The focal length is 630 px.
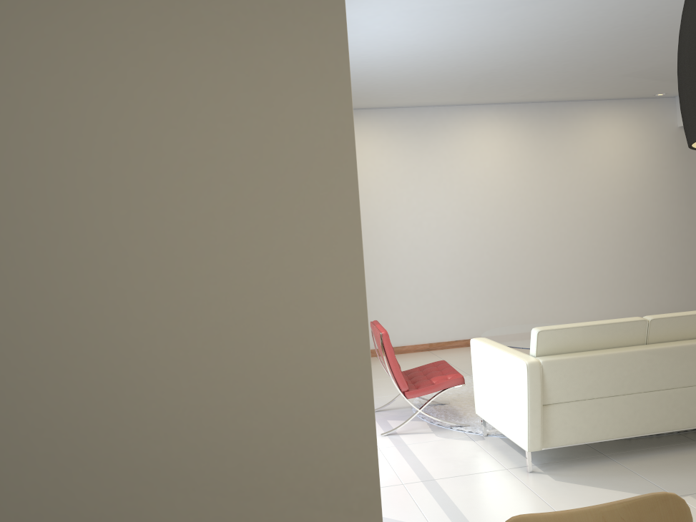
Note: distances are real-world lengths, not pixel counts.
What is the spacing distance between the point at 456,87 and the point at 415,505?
4912 mm

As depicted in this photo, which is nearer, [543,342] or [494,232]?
[543,342]

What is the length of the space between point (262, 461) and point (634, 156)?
8114mm

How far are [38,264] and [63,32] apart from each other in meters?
0.75

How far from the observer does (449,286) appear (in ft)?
27.3

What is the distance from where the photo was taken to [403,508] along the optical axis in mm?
3770

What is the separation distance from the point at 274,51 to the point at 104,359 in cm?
116

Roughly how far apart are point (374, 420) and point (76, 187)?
126 centimetres

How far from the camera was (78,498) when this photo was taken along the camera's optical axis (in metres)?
2.06

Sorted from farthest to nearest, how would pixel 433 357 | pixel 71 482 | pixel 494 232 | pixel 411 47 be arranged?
pixel 494 232
pixel 433 357
pixel 411 47
pixel 71 482

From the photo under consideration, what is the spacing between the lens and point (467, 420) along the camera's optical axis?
5.26 meters

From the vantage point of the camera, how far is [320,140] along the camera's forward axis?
215 centimetres

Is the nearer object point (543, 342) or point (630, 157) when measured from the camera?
point (543, 342)

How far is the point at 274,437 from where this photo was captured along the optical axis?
216 centimetres

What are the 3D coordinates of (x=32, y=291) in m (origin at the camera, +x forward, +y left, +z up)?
(2.02, 1.00, -0.10)

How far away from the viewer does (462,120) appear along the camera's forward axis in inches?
326

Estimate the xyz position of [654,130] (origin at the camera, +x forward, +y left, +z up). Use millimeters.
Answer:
(8771, -4299, 1831)

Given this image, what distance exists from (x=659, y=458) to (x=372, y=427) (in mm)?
2870

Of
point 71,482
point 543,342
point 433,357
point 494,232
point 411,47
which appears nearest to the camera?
point 71,482

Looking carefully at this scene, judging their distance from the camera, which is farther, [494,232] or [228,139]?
[494,232]

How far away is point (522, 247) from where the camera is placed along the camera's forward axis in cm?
849

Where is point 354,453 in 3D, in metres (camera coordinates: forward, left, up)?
(2.21, -0.02, -0.66)

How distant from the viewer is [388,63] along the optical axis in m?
5.93
